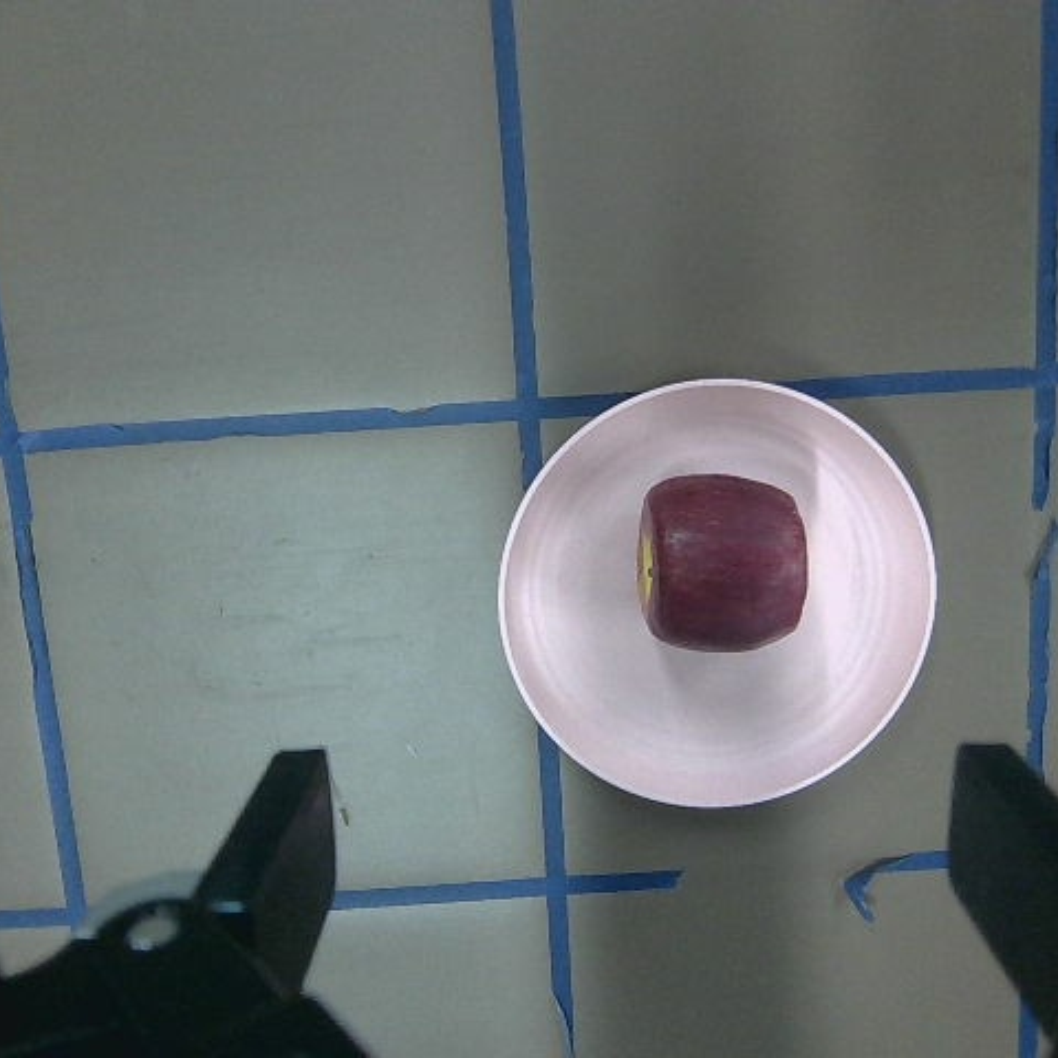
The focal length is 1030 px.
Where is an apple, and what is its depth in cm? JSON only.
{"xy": [719, 560], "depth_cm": 40.4}
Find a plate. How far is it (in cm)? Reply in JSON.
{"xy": [675, 726], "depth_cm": 49.1}
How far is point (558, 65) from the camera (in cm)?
44.8
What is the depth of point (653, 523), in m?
0.417
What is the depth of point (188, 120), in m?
0.449
